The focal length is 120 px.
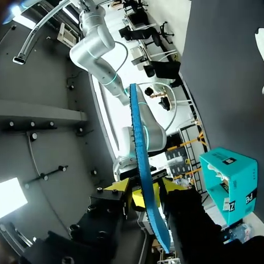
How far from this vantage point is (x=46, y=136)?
1.995 metres

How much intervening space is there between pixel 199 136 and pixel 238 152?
6.522 ft

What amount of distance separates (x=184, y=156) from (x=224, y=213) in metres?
2.472

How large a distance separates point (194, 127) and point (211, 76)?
2825mm

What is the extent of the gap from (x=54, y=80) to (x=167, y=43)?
3.462 m

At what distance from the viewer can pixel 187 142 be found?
2240mm

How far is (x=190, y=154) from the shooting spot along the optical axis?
9.745 feet

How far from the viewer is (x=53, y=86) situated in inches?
98.53

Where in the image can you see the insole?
(139, 143)

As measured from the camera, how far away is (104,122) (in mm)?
3206

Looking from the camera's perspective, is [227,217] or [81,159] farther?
[81,159]

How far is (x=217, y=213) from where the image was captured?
1813mm

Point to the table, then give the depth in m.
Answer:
(221, 82), 0.355 m

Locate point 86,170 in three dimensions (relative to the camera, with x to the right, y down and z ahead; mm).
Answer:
(-1261, 1021, 2887)

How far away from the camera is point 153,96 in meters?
2.684

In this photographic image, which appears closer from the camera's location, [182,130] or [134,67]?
[182,130]

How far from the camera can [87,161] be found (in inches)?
120.10

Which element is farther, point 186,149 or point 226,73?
point 186,149

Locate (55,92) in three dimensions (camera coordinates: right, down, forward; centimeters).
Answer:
(-214.2, -108.7, 255.4)
